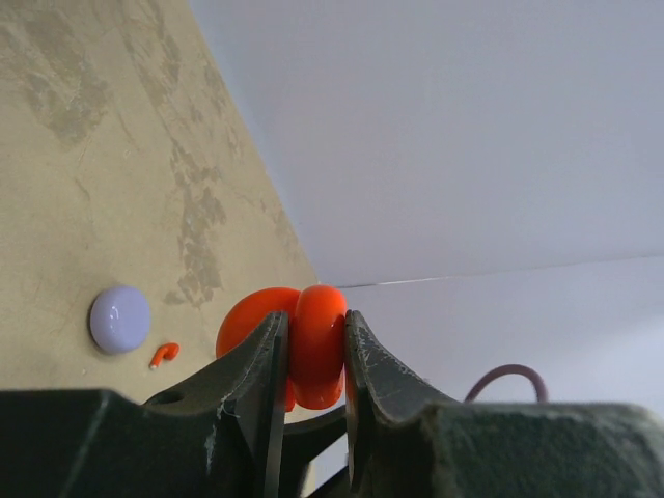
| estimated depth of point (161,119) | 0.393 m |
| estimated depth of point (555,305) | 0.923 m |
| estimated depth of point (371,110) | 0.630 m |
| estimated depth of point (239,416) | 0.065 m |
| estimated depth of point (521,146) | 0.686 m |
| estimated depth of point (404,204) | 0.802 m |
